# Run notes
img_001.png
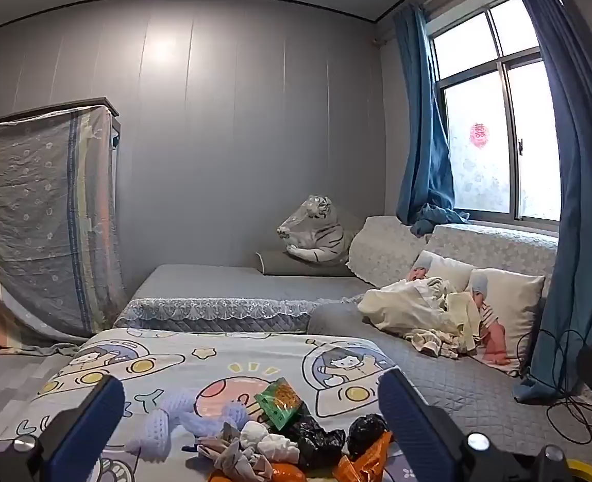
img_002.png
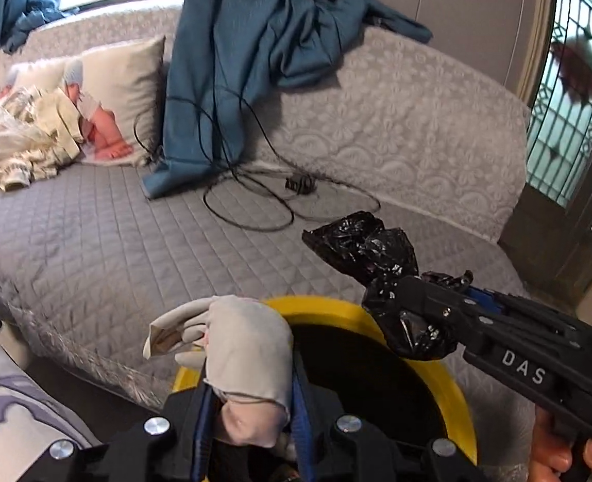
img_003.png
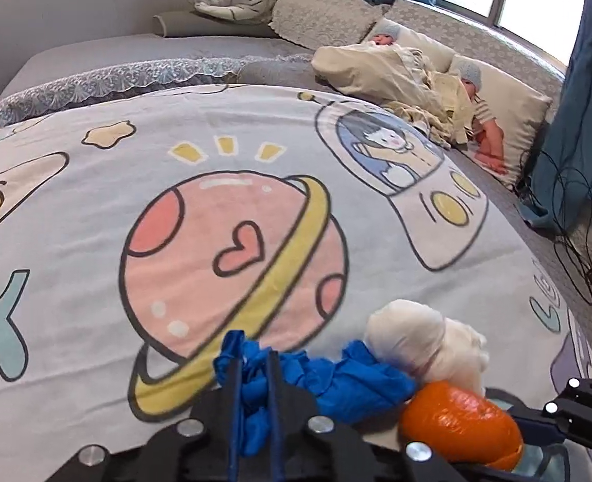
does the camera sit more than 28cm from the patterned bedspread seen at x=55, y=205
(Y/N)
N.
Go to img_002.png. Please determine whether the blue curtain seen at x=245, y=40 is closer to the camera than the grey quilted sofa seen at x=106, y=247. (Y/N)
N.
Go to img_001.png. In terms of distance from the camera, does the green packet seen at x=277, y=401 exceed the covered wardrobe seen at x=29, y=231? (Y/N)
N.
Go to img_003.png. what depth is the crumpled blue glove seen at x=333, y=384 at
I'd say 13cm.
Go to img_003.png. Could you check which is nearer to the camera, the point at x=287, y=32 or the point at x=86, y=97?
The closer one is the point at x=86, y=97.
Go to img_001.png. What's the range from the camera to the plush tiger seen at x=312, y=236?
Its depth is about 244cm.
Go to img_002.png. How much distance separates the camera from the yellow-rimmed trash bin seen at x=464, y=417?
It's about 24cm away.
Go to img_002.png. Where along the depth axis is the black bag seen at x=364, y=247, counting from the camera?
The black bag seen at x=364, y=247 sits about 20cm away.
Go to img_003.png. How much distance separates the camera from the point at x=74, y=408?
It's roughly 10cm from the lens.
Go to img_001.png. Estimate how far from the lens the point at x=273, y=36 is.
It's about 243cm away.
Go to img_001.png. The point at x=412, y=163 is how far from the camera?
204cm, roughly.
